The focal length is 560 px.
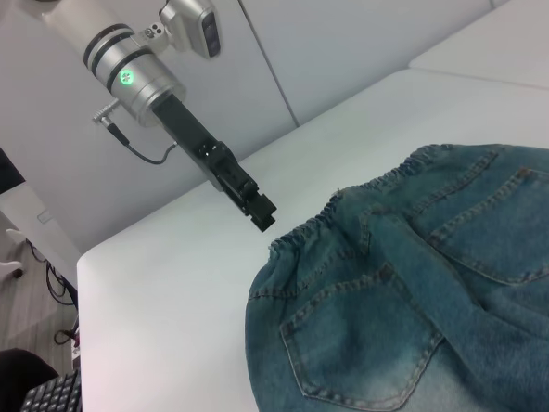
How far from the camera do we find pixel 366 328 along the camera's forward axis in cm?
43.8

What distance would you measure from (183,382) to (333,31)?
583 mm

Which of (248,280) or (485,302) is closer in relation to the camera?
(485,302)

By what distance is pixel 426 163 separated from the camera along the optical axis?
0.592 metres

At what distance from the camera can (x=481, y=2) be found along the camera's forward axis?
3.001ft

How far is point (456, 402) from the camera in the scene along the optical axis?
1.149ft

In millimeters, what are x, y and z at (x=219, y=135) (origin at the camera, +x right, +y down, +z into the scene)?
(-86, -111, 874)

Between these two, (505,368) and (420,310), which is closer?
(505,368)

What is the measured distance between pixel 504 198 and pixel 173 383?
0.333m

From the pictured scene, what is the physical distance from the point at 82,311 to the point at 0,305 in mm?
2837

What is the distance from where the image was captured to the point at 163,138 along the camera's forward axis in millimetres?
858

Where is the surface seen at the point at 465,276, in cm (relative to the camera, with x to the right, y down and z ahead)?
(14.9, 5.5, 43.9)

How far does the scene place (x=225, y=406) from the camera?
1.442 feet

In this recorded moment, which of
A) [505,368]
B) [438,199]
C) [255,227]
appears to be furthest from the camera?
[255,227]

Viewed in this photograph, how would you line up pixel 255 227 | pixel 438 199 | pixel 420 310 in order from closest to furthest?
pixel 420 310 → pixel 438 199 → pixel 255 227

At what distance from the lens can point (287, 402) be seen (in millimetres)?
405

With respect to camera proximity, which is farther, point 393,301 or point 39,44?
point 39,44

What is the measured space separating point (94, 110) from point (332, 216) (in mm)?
421

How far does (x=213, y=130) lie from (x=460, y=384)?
0.597 m

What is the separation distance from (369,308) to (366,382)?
7.3 cm

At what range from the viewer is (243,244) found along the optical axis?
2.146ft

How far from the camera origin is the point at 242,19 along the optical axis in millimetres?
808

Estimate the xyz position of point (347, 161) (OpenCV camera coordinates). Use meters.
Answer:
(0.093, -0.057, 0.717)
